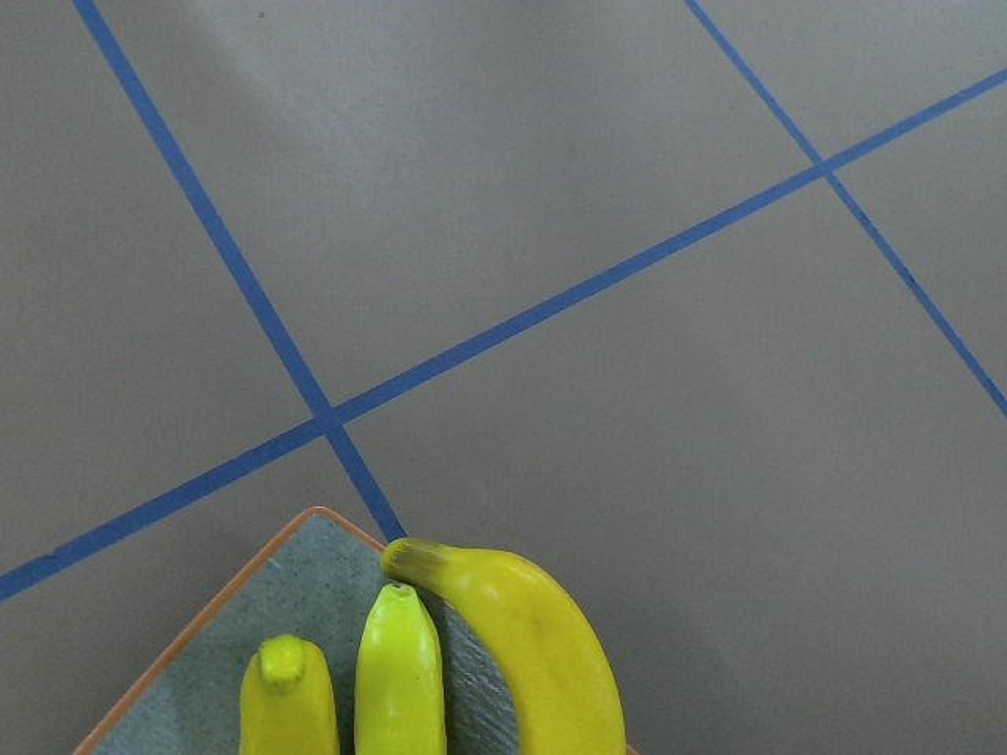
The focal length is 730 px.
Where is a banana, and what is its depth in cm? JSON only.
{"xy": [400, 688], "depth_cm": 26.9}
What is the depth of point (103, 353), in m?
0.35
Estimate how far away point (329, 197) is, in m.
0.42
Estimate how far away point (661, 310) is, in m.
0.45
